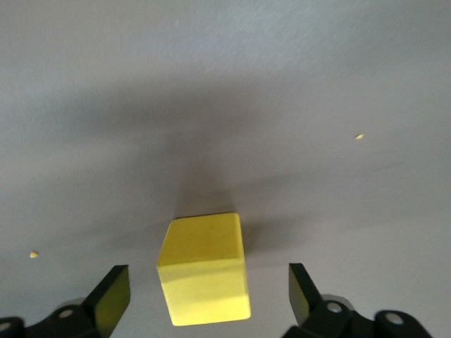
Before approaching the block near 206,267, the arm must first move 0.001 metres to the left and 0.005 metres up.
